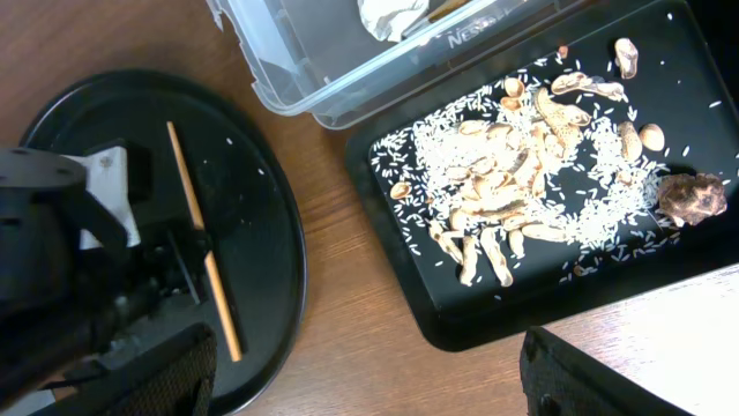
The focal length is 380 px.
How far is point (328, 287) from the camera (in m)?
0.35
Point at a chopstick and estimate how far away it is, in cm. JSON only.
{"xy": [214, 276], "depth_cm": 36.8}
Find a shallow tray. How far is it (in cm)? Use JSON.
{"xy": [465, 316], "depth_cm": 31.5}
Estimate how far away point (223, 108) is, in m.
0.35
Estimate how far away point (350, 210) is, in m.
0.33
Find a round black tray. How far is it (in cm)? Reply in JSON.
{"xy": [121, 104], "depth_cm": 37.8}
